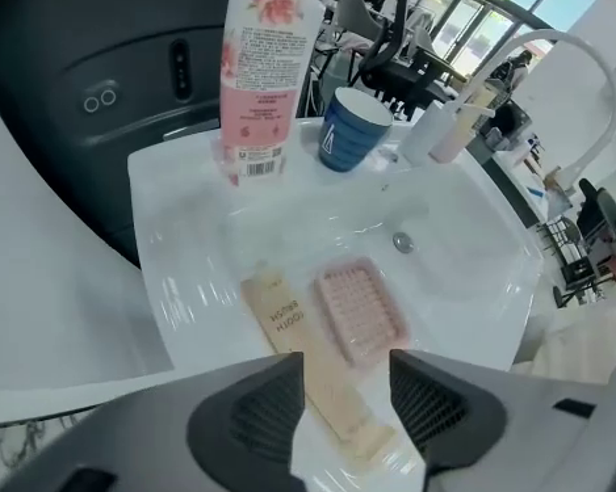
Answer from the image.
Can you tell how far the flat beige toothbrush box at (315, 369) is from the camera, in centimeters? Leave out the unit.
14.6

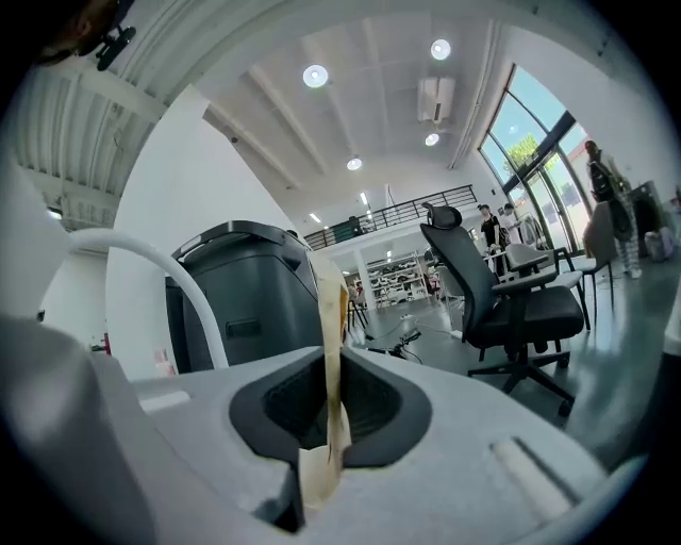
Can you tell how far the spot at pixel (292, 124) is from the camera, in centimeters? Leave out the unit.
358.6

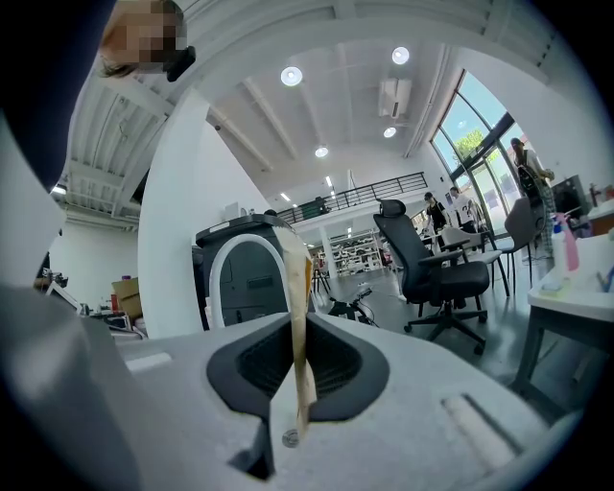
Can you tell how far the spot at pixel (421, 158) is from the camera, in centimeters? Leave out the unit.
446.0

